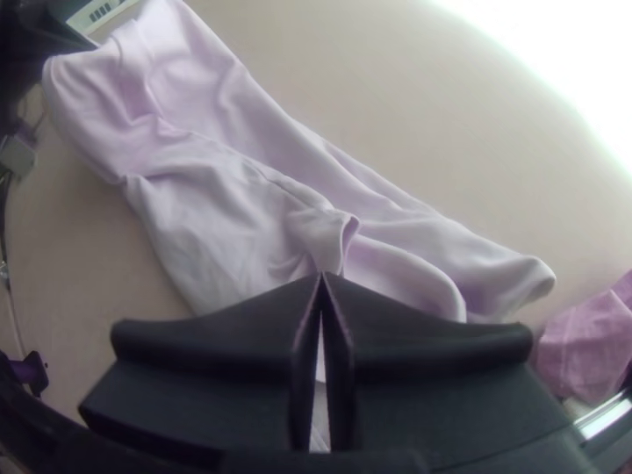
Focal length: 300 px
Input: Looking at this photo, what's the depth of the spot at (177, 391)?
Output: 0.036 m
Input: I need the actual distance from the spot at (422, 128) to the spot at (301, 32), not the on-screen one.
Output: 0.204 m
Input: Which one is more distant from the lens: the spot at (301, 32) or the spot at (568, 205)?
Output: The spot at (301, 32)
Input: Which is farther out, the spot at (410, 235) or the spot at (506, 137)?
Output: The spot at (506, 137)
Input: Distance of the spot at (422, 128) from the lens?
Output: 0.257 m
Input: I want to know how far the spot at (161, 157) is from the camera.
Output: 0.235 m
Input: how far is it the spot at (410, 235) to the spot at (568, 205)
Output: 0.185 m
Input: how far apart the spot at (161, 157) and the spot at (506, 137)
Output: 0.332 m
